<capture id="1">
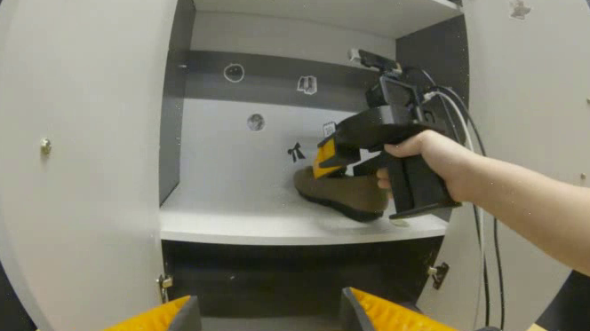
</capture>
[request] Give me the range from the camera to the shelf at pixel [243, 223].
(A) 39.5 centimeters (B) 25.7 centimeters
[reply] (A) 39.5 centimeters
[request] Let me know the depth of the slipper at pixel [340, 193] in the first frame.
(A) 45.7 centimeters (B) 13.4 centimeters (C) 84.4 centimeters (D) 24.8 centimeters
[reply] (A) 45.7 centimeters
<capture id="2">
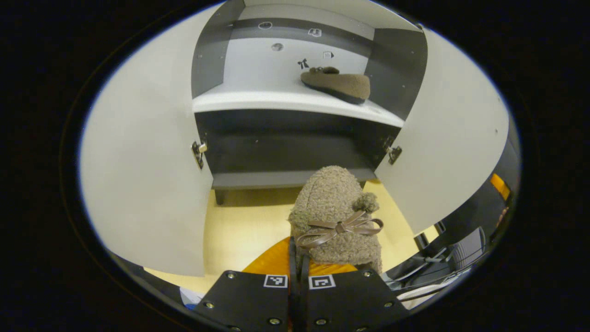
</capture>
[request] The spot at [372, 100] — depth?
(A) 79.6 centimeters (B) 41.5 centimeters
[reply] (B) 41.5 centimeters
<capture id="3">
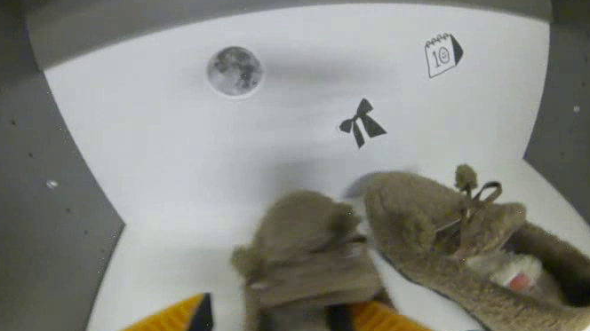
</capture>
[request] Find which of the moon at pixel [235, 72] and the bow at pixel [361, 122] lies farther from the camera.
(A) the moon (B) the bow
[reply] (B) the bow
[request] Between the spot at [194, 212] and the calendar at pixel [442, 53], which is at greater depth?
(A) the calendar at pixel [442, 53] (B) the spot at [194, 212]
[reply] (B) the spot at [194, 212]
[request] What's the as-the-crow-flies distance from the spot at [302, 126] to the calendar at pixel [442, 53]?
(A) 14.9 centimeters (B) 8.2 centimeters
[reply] (A) 14.9 centimeters
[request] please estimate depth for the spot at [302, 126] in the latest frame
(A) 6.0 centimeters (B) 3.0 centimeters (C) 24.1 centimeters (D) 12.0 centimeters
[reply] (C) 24.1 centimeters
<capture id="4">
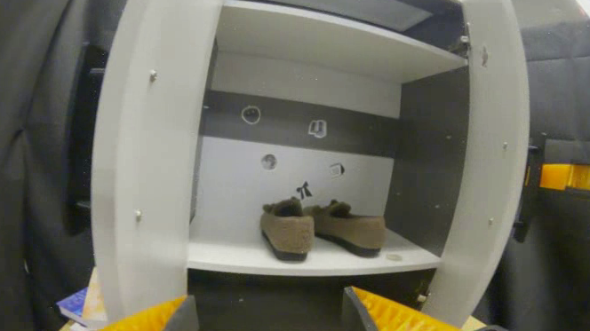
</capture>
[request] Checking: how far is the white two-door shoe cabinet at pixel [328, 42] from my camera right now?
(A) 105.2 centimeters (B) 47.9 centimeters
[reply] (B) 47.9 centimeters
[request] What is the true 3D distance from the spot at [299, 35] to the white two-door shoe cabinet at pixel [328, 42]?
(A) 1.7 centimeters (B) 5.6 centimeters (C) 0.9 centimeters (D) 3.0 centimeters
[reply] (B) 5.6 centimeters
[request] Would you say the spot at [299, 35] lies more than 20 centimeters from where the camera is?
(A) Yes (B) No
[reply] (A) Yes
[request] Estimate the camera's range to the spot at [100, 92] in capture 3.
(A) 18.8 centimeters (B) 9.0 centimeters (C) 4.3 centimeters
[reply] (A) 18.8 centimeters
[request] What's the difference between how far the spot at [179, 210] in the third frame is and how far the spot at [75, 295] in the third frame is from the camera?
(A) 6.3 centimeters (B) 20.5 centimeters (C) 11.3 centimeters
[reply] (C) 11.3 centimeters
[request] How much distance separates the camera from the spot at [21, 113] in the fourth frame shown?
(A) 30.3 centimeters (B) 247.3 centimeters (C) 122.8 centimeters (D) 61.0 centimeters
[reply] (D) 61.0 centimeters
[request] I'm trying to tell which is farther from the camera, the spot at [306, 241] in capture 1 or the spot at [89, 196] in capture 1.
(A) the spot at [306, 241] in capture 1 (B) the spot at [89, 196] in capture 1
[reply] (A) the spot at [306, 241] in capture 1
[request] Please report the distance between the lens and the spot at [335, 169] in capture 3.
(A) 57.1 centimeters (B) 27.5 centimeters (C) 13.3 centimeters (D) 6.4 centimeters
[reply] (B) 27.5 centimeters
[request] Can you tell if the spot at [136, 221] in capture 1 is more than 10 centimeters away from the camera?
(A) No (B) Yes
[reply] (B) Yes
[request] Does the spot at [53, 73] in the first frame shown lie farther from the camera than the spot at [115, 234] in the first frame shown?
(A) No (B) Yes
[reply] (A) No
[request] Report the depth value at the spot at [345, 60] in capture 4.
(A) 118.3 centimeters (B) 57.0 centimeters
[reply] (B) 57.0 centimeters
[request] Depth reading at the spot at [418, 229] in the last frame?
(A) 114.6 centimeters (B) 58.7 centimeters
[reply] (B) 58.7 centimeters
